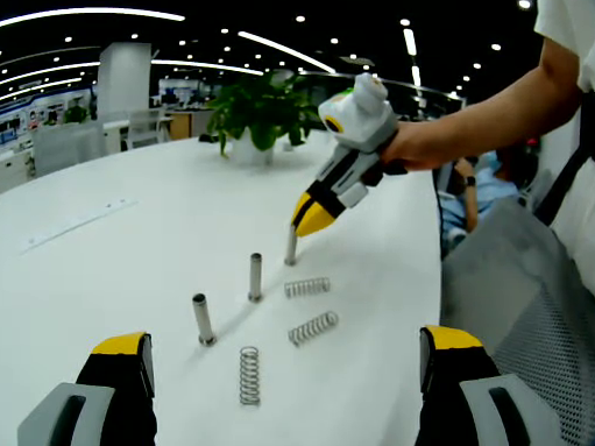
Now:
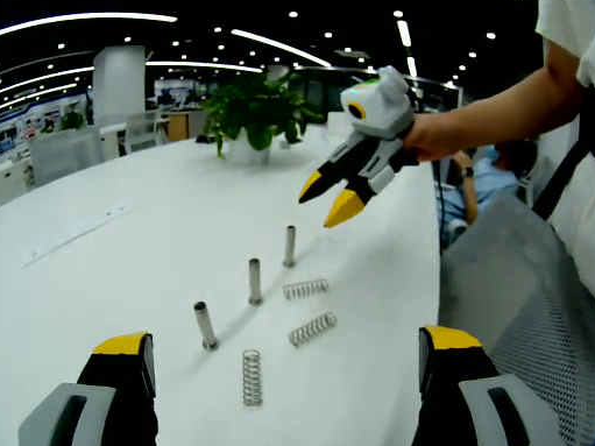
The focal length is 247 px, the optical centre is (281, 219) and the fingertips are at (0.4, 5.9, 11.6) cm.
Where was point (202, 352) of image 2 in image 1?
[199, 347]
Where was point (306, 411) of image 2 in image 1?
[306, 411]
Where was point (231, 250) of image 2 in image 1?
[231, 248]
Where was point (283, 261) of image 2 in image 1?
[285, 259]
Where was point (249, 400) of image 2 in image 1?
[246, 399]
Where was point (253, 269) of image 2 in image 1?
[254, 264]
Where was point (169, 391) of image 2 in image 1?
[167, 388]
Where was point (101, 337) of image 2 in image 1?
[100, 337]
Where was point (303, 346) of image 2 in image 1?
[303, 344]
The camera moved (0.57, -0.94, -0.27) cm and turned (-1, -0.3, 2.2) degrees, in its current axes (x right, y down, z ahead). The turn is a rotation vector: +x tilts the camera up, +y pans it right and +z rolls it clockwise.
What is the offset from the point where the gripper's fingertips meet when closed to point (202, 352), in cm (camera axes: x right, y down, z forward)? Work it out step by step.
In image 1: (199, 347)
Lens distortion: too large to triangulate
Depth ≈ 20.8 cm
Right of the camera ≈ -7.8 cm
Down from the camera ≈ 13.0 cm
From the fingertips = (right, down, depth) − fingertips = (-7.8, 13.0, 20.8) − (0.4, 5.9, 11.6) = (-8.2, 7.1, 9.2) cm
Between the fingers? no
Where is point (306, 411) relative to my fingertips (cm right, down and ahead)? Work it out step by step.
In image 1: (306, 411)
Lens distortion: too large to triangulate
Depth ≈ 16.0 cm
Right of the camera ≈ 2.1 cm
Down from the camera ≈ 16.0 cm
From the fingertips = (right, down, depth) − fingertips = (2.1, 16.0, 16.0) − (0.4, 5.9, 11.6) = (1.7, 10.1, 4.4) cm
Between the fingers? no
